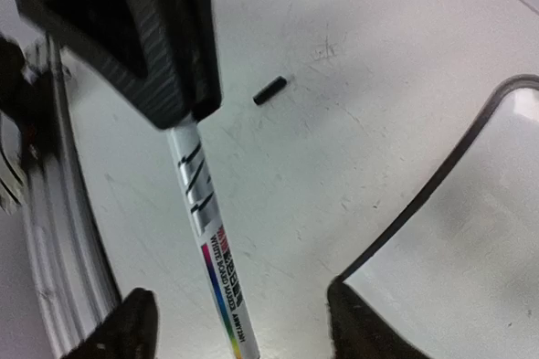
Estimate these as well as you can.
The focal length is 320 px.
Question: With two side-by-side cameras at this spot, which would have the smaller pixel offset between views: the small black cap at x=268, y=89 or the white marker at x=216, y=255?
Answer: The small black cap

Question: Suppose the lens is sharp at the distance of the small black cap at x=268, y=89. Is the white marker at x=216, y=255 blurry from being behind the focus or in front of the focus?
Answer: In front of the focus

